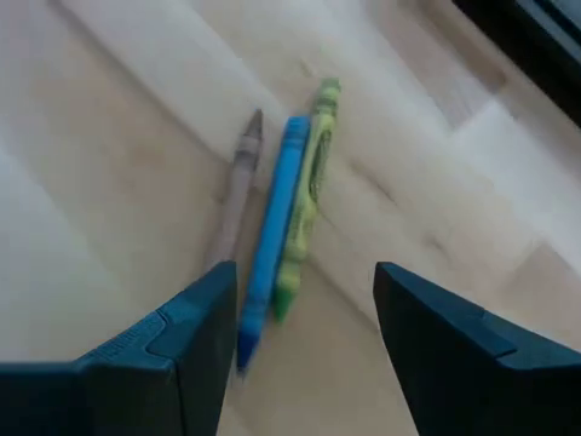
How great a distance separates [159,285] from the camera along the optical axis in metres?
0.13

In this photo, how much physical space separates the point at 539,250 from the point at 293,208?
10.2cm

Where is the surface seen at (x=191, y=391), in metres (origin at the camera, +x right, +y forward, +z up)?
(-0.016, 0.063, -0.028)

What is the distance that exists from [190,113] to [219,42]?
3.3 centimetres

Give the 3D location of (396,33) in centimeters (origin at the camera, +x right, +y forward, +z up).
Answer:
(4.5, 17.0, 7.9)

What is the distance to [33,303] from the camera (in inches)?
4.89

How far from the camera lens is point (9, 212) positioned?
0.422 feet

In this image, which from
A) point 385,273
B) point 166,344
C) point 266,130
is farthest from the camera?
point 266,130

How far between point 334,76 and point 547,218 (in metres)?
0.10

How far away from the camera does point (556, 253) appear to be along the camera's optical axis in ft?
0.53

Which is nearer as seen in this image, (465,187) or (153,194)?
(153,194)

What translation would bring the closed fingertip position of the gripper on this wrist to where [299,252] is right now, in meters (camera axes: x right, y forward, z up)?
(-0.004, 0.029, 0.006)

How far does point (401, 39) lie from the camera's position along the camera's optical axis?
6.68 inches

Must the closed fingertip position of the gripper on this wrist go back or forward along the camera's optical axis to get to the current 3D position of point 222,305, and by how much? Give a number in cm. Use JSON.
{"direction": "back", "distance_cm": 2.8}

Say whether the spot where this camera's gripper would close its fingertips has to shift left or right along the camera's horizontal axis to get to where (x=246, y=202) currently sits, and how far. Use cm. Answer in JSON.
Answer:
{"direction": "left", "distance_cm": 2.3}

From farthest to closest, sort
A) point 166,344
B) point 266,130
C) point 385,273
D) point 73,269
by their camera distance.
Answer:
point 266,130 > point 73,269 > point 385,273 > point 166,344

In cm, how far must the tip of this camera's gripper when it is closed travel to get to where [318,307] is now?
3.3

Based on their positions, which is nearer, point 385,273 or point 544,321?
point 385,273

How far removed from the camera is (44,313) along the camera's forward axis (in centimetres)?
12.4

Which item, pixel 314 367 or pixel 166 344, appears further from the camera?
pixel 314 367

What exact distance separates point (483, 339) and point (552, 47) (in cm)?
15.5

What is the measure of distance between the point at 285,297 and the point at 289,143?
55 millimetres

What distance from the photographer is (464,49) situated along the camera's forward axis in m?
0.17

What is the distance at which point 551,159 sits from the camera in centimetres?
16.9

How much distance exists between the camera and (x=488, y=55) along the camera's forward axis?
17.5 centimetres

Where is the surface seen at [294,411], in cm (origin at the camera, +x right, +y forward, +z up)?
(0.1, 13.1, -6.4)

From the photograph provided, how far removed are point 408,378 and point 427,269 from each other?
6.9 centimetres
